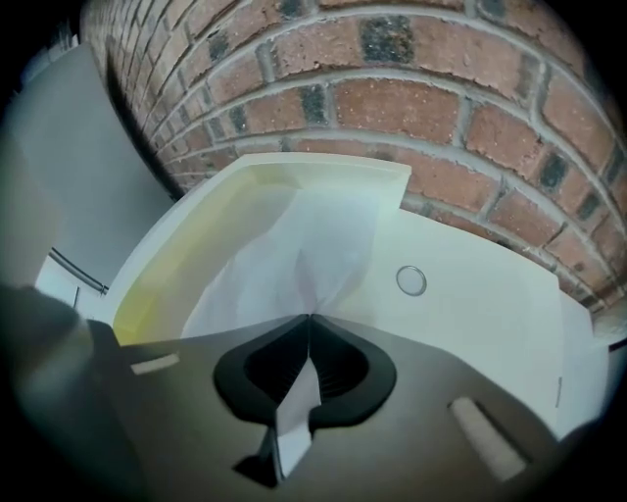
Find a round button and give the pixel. (411, 281)
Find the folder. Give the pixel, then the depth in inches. Folder not visible.
